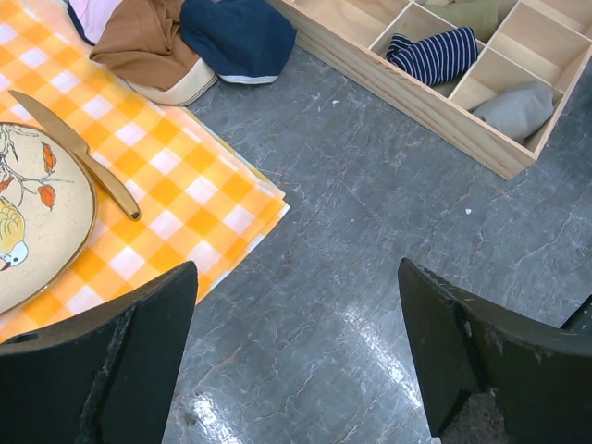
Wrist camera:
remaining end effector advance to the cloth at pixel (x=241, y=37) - 0.323 meters
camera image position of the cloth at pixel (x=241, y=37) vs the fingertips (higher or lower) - higher
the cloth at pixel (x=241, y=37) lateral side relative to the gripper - left
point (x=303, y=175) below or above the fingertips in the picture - above
